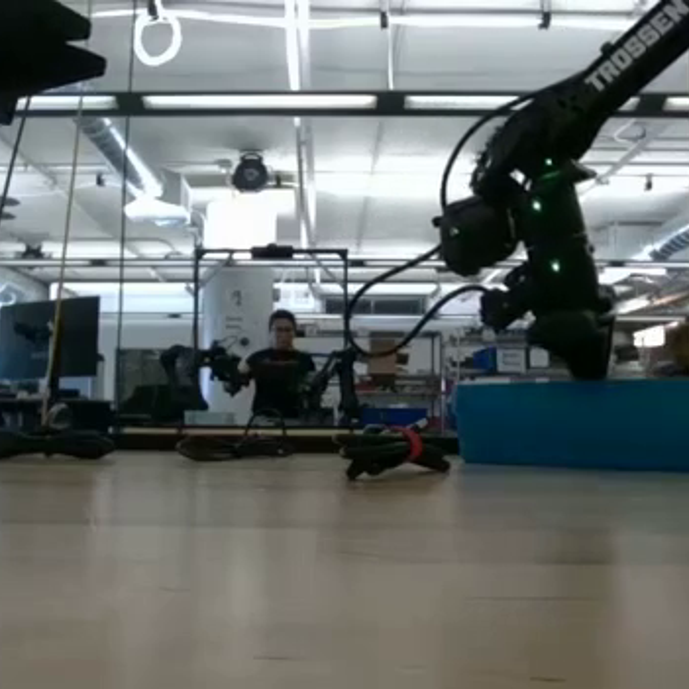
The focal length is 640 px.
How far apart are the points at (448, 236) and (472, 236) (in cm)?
2.5
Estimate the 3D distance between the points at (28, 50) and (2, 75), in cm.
2.3
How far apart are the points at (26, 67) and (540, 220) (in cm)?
43.2
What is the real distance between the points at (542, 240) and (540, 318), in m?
0.09
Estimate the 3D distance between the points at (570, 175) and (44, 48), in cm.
43.3
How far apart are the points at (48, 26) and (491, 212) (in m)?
0.41
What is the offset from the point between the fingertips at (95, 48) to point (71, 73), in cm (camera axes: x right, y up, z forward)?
-2.1, -0.8, 1.7
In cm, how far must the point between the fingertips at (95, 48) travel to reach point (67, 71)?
3.0
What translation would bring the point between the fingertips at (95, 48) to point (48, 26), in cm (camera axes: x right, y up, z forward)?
-1.5, -0.3, -3.2
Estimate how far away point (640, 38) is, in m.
0.55
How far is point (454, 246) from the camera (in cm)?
63.9
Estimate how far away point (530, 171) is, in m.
0.62
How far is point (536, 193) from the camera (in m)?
0.58
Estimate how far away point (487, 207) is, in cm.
62.1
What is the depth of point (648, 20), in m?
0.54
